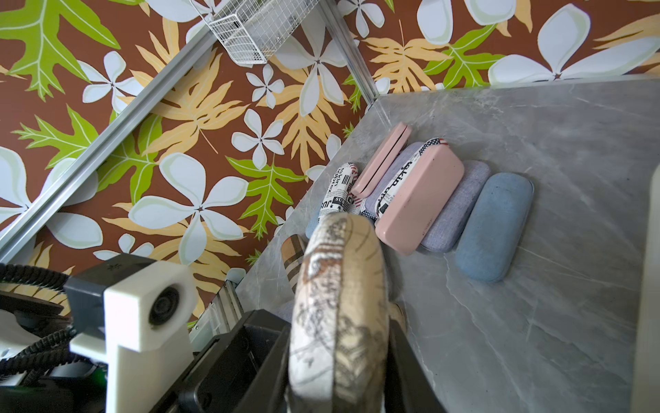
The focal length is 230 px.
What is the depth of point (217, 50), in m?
0.524
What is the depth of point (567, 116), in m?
0.370
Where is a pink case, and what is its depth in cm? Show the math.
Location: (420, 200)
Endpoints: (389, 245), (452, 152)
Size in the image = sqrt((452 - 389)^2 + (245 - 152)^2) = 112 px
Physical size: about 16.3 cm
Depth = focal length * physical size / size in the image = 230 * 16.3 / 112 = 33.5 cm
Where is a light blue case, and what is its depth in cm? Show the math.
Location: (496, 222)
Endpoints: (474, 278), (516, 174)
Size in the image = sqrt((516 - 474)^2 + (278 - 174)^2) = 112 px
Physical size: about 16.0 cm
Depth = focal length * physical size / size in the image = 230 * 16.0 / 112 = 32.9 cm
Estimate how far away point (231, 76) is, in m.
0.554
